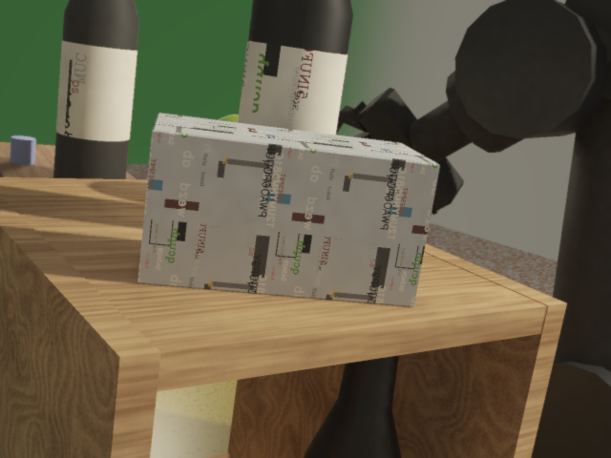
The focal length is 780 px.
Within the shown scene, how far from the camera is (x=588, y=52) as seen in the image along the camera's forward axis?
565mm

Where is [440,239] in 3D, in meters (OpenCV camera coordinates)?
(0.866, 0.064, 4.972)

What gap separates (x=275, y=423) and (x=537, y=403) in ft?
0.877

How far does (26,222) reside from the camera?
1.414 ft

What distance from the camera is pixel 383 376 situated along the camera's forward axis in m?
0.431

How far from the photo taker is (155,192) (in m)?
0.350

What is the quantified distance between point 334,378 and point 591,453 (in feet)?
0.788

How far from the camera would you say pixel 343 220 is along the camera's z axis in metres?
0.367

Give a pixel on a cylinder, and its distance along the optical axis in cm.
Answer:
(22, 150), 69.2 cm

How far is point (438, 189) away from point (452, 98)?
10.2 cm

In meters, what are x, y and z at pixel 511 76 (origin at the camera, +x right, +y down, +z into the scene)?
(0.159, -0.118, 0.599)

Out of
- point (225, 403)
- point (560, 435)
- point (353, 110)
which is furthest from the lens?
point (225, 403)

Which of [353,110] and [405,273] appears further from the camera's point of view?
[353,110]

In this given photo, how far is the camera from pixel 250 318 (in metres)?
0.338

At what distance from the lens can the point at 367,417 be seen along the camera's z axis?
0.434m

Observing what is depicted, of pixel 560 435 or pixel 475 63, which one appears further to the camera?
pixel 560 435

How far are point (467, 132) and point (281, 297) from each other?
34.5 centimetres

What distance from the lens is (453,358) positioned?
1.564ft
